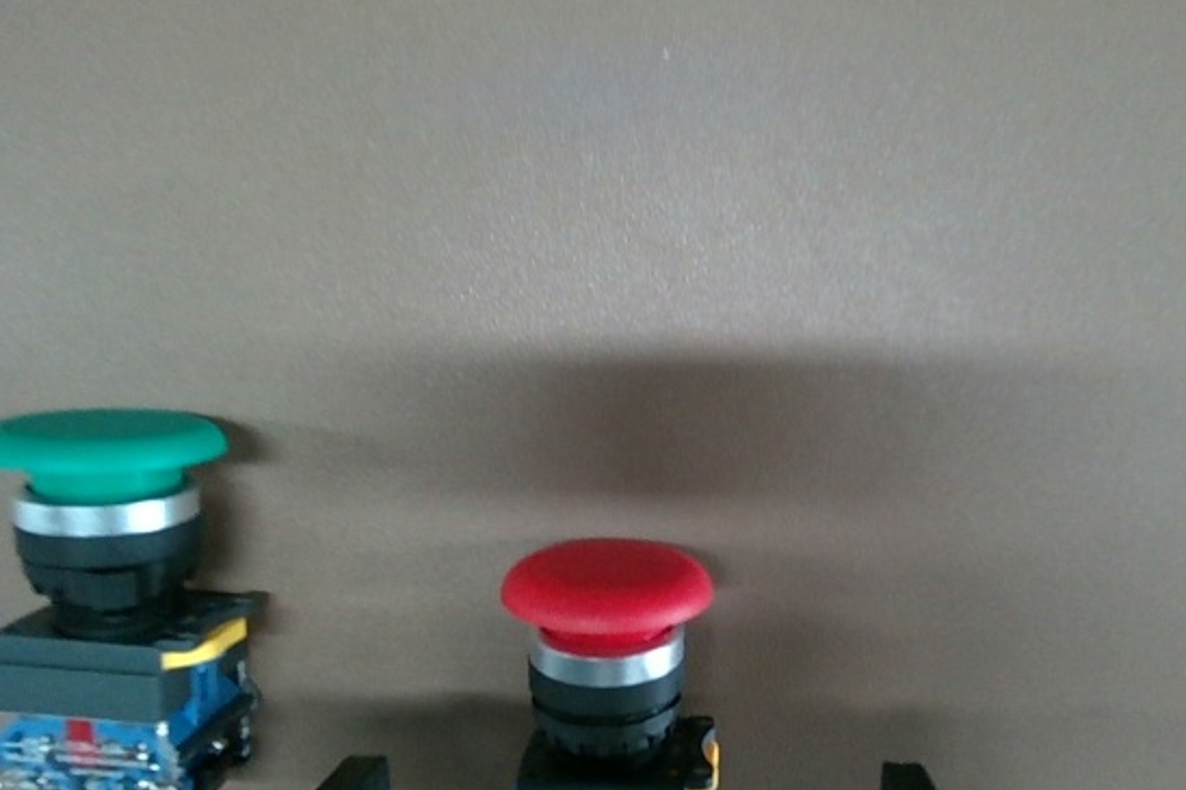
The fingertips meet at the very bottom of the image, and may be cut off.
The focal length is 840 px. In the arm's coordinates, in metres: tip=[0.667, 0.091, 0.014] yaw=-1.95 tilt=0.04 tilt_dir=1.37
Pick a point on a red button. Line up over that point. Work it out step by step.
Red button: pixel (609, 672)
Going straight down, the gripper lands at: (643, 784)
Gap right in the image ≈ -0.004 m
Gap up in the image ≈ 0.027 m
Image right, in the arm's axes = (cos(yaw), sin(yaw)) = (cos(-1.95), sin(-1.95)) = (-0.370, -0.929)
Image up, in the arm's axes = (-sin(yaw), cos(yaw)) = (0.929, -0.370)
Move = gap right × image right + gap up × image up = -0.004 × (-0.370, -0.929) + 0.027 × (0.929, -0.370) = (0.027, -0.006) m
Target = tip + move = (0.667, 0.091) + (0.027, -0.006) = (0.694, 0.085) m
Distance to move = √(0.027² + (-0.006)²) = 0.028 m
Lined up before moving (within 0.02 m)? 0.028 ≥ 0.02, so no
